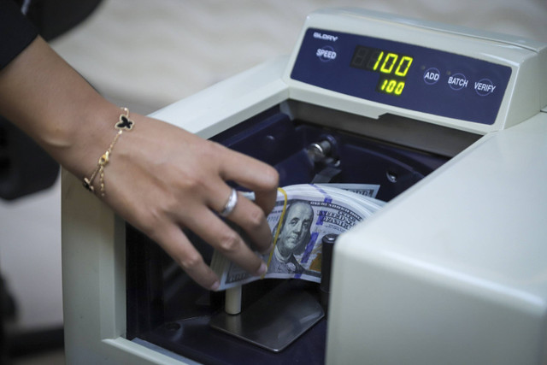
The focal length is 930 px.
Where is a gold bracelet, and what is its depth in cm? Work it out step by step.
Position in the image: (106, 156)
Opposite edges: (90, 191), (128, 109)
Size in the image = sqrt((128 - 90)^2 + (191 - 109)^2) = 90 px
Actual size: about 5.9 cm
Depth = focal length * actual size / size in the image = 930 * 5.9 / 90 = 61.0 cm
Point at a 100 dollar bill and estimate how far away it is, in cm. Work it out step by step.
Position in the image: (302, 231)
Opposite edges: (220, 287), (368, 188)
Size in the image = sqrt((368 - 220)^2 + (287 - 188)^2) = 178 px
Actual size: about 13.0 cm
Depth = focal length * actual size / size in the image = 930 * 13.0 / 178 = 67.9 cm
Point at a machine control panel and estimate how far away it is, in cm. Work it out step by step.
Position in the image: (402, 74)
Opposite edges: (297, 54), (502, 95)
Size in the image = sqrt((502 - 297)^2 + (95 - 54)^2) = 209 px
Actual size: about 16.3 cm
Depth = focal length * actual size / size in the image = 930 * 16.3 / 209 = 72.5 cm
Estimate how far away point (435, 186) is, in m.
0.568
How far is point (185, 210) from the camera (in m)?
0.592
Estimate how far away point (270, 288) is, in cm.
74.8
